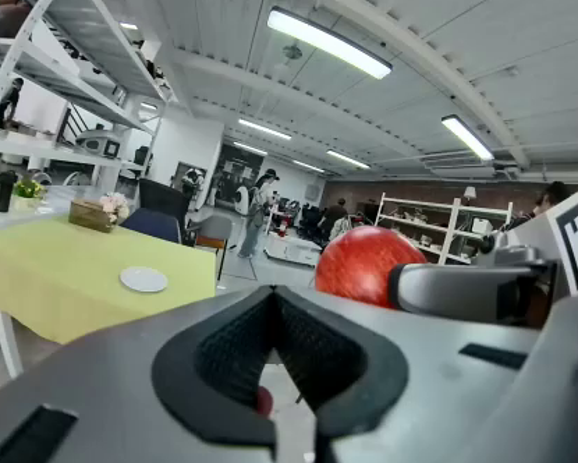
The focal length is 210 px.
(1) What distance is the surface at (399, 140) from the camera at? A rough figure will do. Reply in plain English.
Solution: Somewhere near 12 ft.
(2) Point to the plate. Don't guess: give "none" if it isn't shown.
Solution: (145, 279)
(3) distance from camera to the surface at (460, 122)? A rough figure will do. Reply in plain English.
Solution: The camera is 6 ft from the surface at (460, 122).
